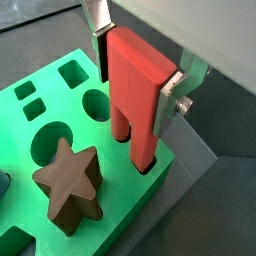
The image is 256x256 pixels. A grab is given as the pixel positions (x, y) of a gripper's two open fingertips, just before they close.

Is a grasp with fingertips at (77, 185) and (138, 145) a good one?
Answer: No

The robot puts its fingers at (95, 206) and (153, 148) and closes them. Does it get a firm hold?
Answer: No

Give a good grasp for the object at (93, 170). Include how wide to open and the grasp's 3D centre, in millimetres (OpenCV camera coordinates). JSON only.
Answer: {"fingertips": [[39, 221], [109, 161]], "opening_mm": 74, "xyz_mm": [-45, 44, 150]}

